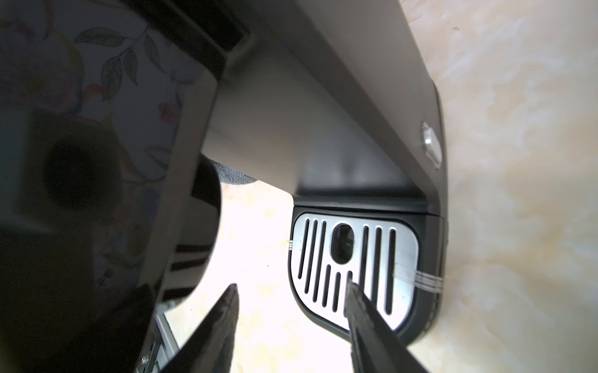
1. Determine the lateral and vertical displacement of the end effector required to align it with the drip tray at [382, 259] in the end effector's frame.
6.0 centimetres to the right, then 2.0 centimetres down
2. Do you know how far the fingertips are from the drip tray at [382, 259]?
7.5 centimetres
